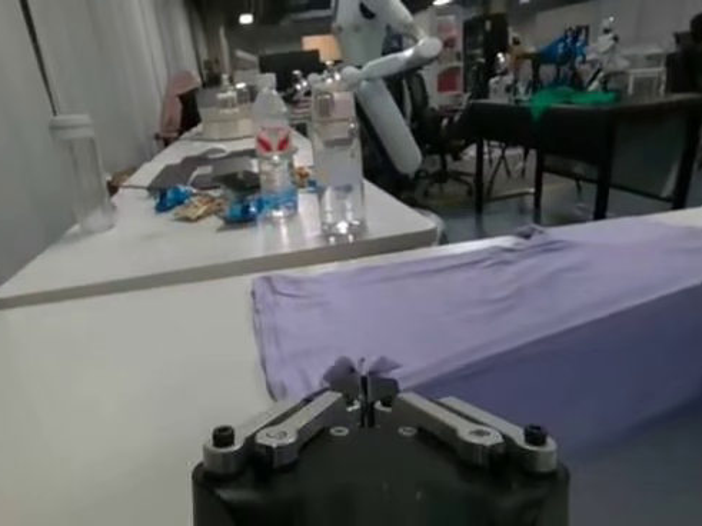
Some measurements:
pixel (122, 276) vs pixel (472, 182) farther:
pixel (472, 182)
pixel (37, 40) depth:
250 cm
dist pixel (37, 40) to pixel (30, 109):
48 cm
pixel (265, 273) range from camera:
58 cm
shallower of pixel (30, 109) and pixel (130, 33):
pixel (30, 109)
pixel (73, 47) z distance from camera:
300 cm
